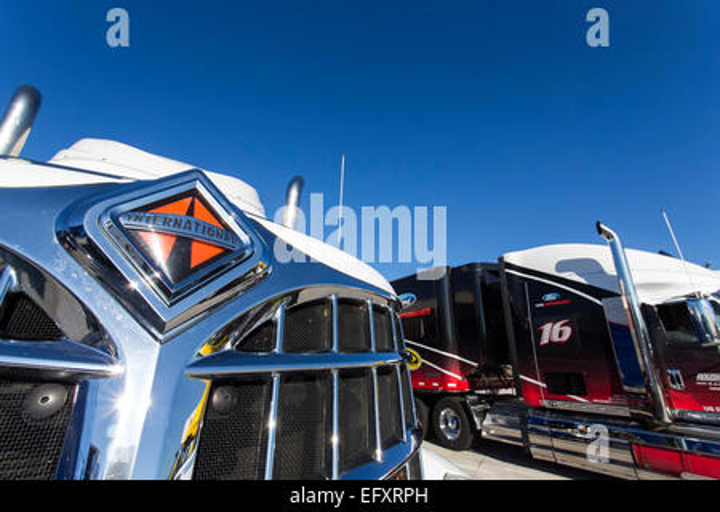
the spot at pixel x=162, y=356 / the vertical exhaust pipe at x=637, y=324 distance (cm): 488.7
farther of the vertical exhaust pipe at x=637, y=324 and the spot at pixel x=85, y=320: vertical exhaust pipe at x=637, y=324
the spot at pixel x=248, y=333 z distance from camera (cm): 155.5
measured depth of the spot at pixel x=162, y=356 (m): 1.397
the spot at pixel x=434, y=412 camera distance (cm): 619.3
